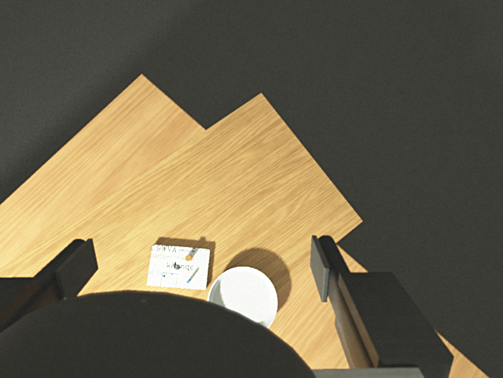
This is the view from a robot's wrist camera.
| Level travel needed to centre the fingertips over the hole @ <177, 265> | 69 mm |
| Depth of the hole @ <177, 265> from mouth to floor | 5 mm |
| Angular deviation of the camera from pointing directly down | 11 degrees |
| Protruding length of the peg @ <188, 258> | 12 mm |
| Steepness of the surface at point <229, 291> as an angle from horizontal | 0 degrees |
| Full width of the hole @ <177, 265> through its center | 14 mm |
